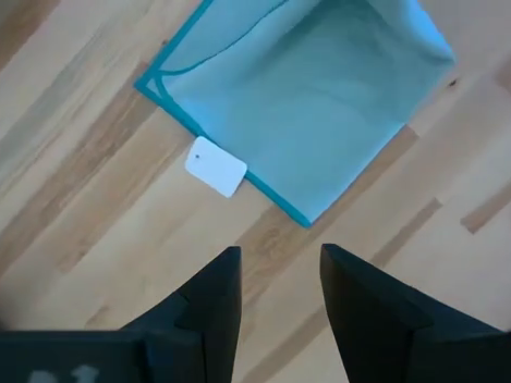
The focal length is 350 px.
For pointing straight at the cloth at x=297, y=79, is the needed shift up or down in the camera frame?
up
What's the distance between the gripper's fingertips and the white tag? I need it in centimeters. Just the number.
20
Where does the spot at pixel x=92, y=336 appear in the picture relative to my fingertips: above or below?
below
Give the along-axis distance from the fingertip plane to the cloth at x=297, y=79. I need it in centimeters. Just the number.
22
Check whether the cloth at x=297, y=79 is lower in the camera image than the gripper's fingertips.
no
